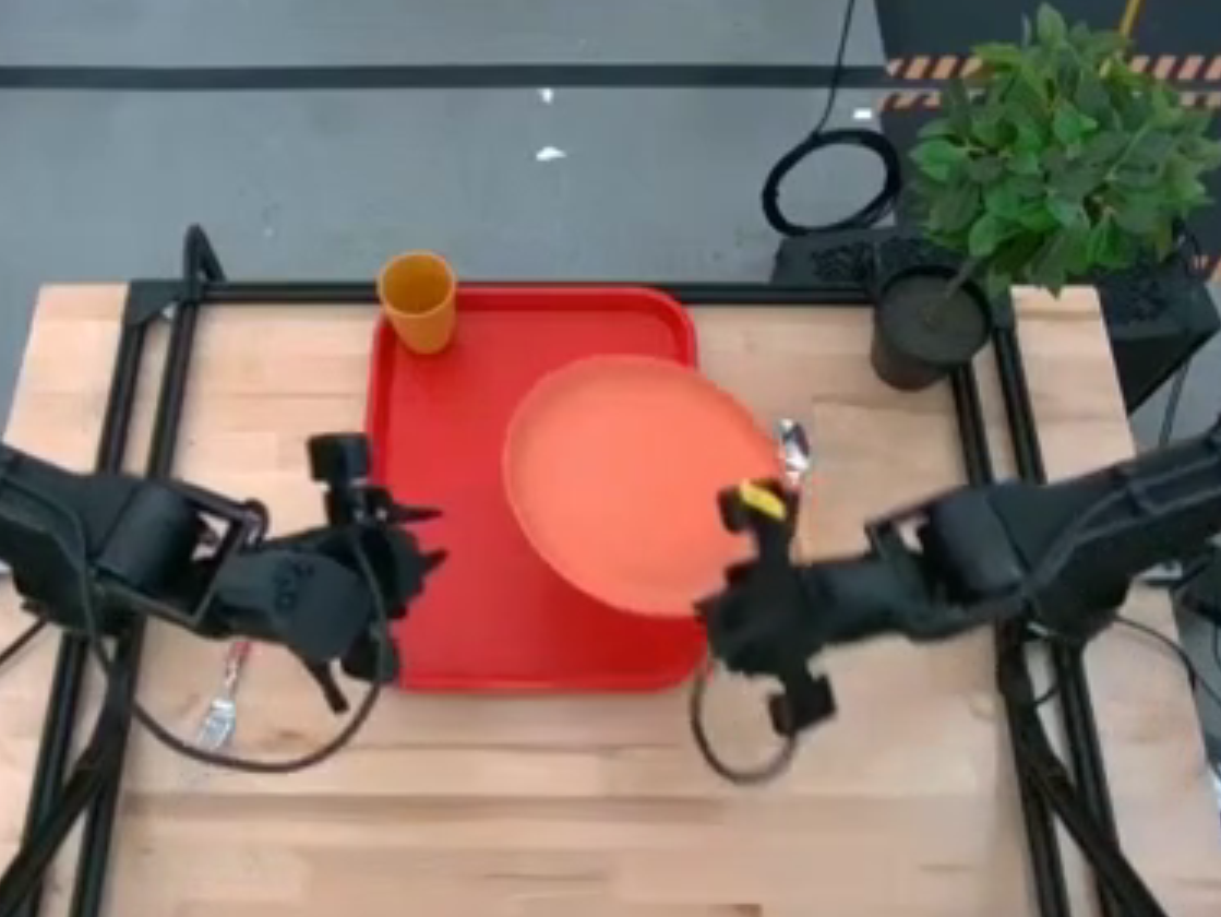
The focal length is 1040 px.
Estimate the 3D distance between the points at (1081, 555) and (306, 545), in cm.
63.7
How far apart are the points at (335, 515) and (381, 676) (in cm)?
12.1
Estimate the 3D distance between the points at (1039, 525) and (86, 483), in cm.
57.3
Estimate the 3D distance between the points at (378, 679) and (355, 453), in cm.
16.3
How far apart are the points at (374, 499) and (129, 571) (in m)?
0.187
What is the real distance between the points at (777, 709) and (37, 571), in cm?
61.0
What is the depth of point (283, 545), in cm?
70.0
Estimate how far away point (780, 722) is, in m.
0.730
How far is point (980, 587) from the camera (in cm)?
61.8
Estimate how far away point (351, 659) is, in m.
0.757
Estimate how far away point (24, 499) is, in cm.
63.2
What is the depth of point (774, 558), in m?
0.751
